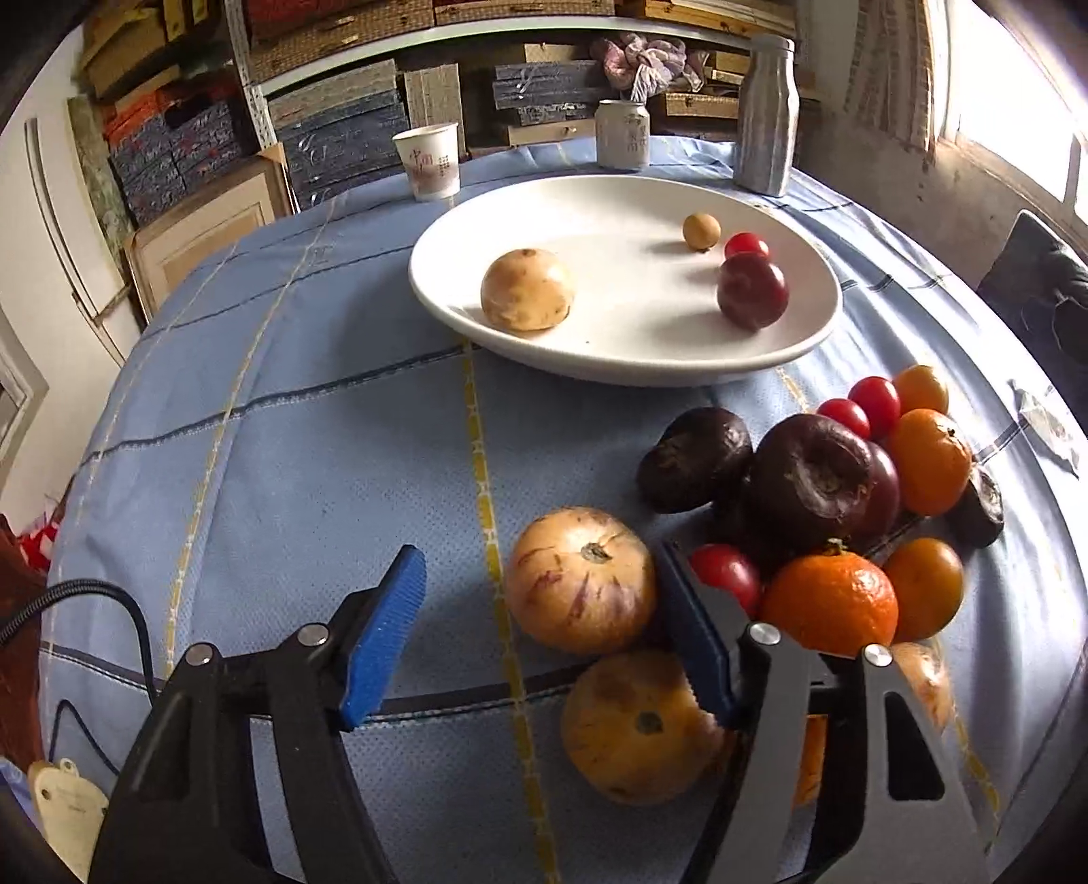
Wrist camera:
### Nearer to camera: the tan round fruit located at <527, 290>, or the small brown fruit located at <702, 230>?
the tan round fruit

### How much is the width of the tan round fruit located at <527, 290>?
approximately 0.043 metres

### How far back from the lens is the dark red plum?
approximately 0.173 metres

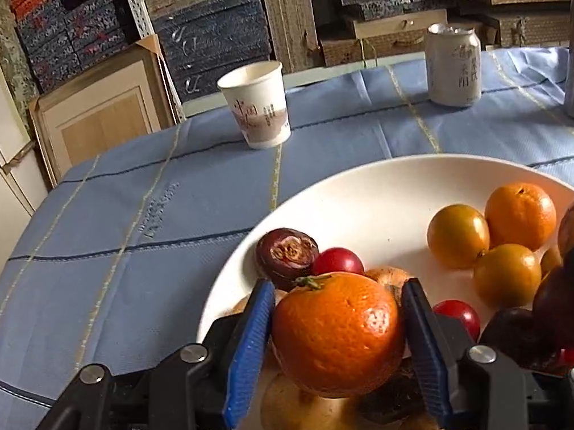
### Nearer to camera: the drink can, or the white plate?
the white plate

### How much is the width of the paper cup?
approximately 0.060 metres

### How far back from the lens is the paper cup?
approximately 0.348 metres

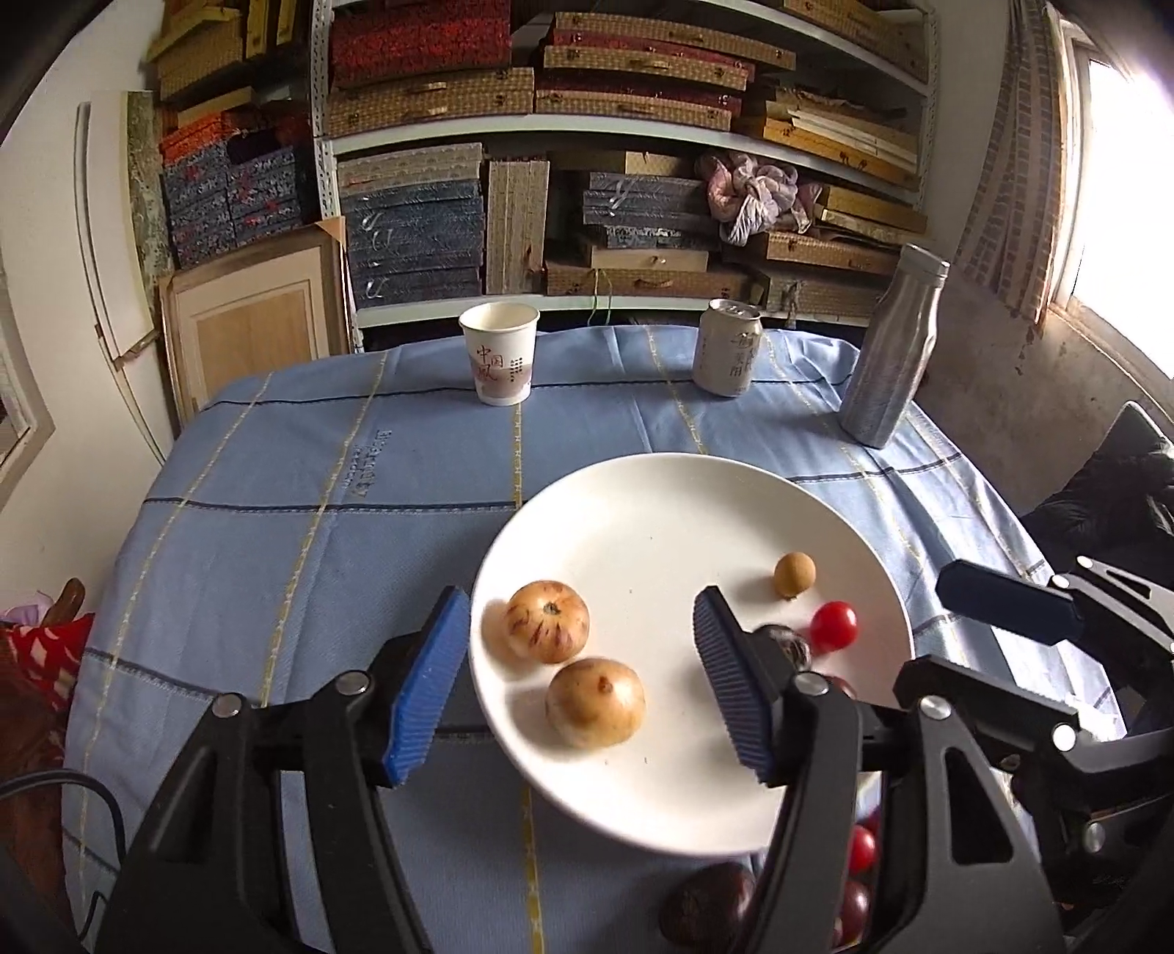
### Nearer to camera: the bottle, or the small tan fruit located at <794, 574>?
the small tan fruit

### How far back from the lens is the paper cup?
approximately 0.378 metres

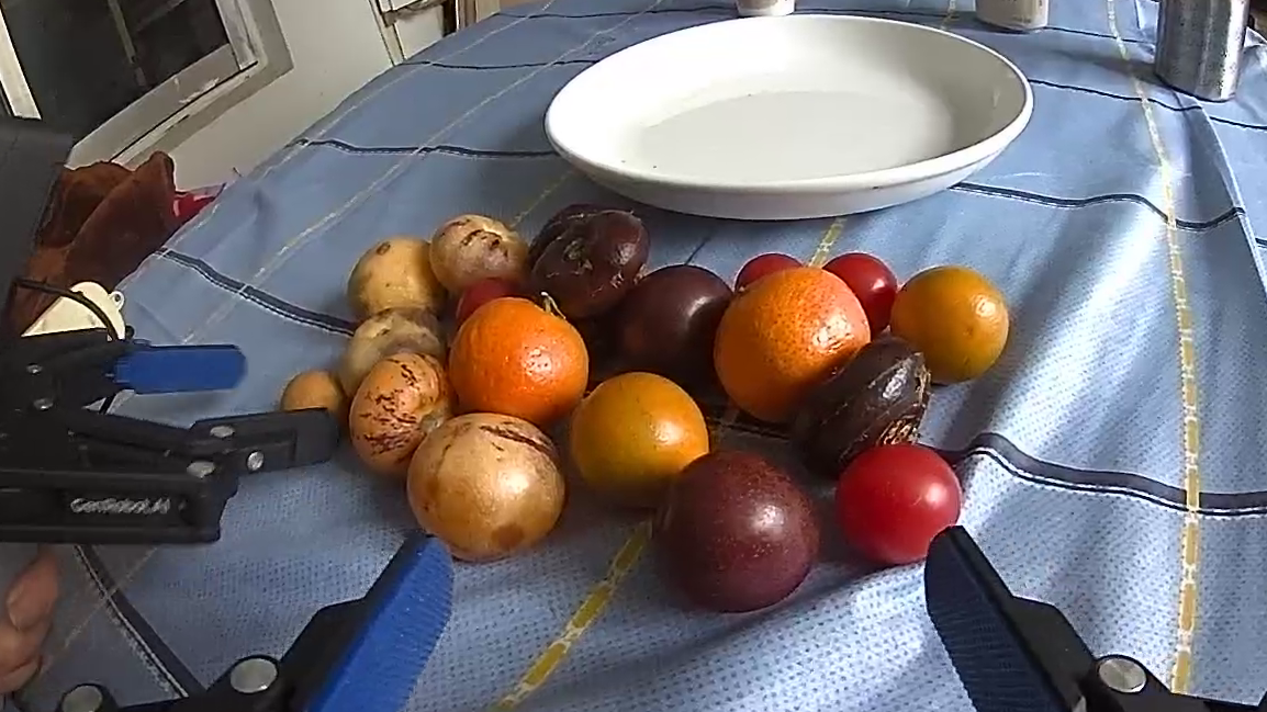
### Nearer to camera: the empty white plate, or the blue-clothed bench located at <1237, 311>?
the blue-clothed bench

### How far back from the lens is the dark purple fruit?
approximately 0.146 metres

